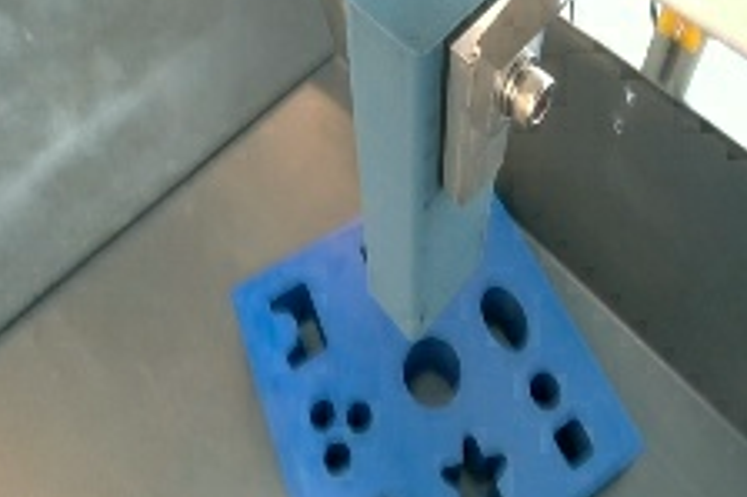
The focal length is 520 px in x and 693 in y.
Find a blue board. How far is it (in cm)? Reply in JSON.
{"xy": [441, 458], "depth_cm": 35.6}
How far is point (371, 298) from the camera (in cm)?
41.1
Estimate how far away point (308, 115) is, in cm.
56.5
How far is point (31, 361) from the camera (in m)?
0.446
